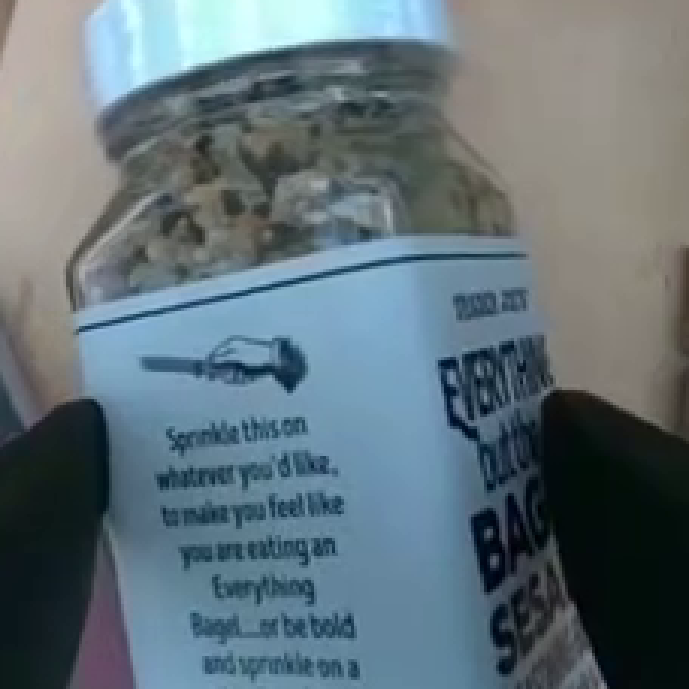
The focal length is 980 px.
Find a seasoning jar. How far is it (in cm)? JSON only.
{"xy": [300, 270], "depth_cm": 9.4}
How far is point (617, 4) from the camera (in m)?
0.12
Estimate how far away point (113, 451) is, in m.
0.10
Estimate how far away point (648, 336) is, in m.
0.12
